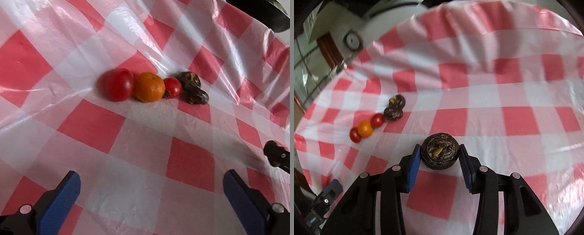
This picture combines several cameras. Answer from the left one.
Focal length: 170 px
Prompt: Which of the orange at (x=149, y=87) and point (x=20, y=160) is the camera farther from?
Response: The orange at (x=149, y=87).

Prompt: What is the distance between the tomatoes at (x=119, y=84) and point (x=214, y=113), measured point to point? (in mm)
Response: 161 mm.

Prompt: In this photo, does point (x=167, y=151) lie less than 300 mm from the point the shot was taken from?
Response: Yes.

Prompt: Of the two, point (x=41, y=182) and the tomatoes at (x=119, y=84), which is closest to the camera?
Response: Point (x=41, y=182).

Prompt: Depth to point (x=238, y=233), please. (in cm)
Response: 12 cm.

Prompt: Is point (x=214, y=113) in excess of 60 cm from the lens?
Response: No.

